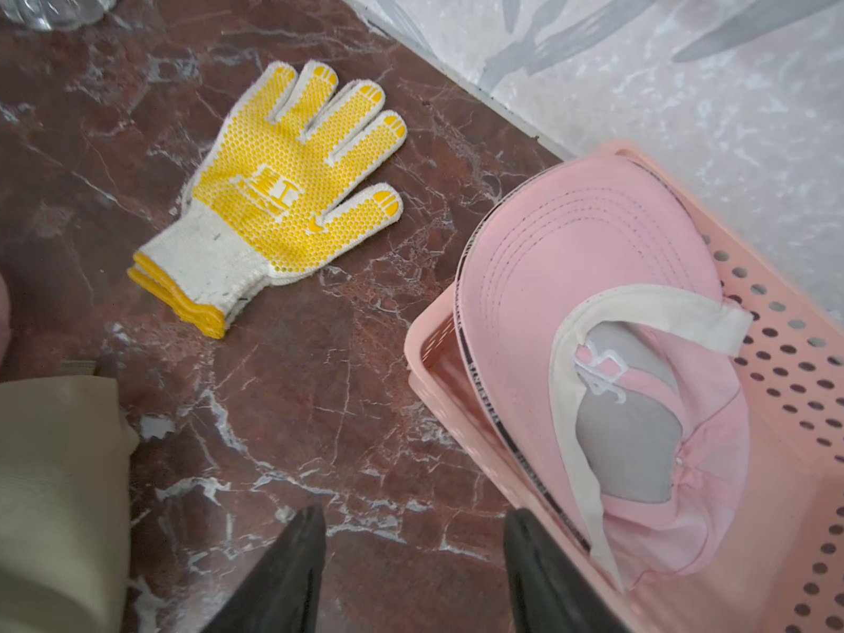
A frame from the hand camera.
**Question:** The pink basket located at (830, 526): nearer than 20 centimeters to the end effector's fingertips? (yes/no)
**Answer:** No

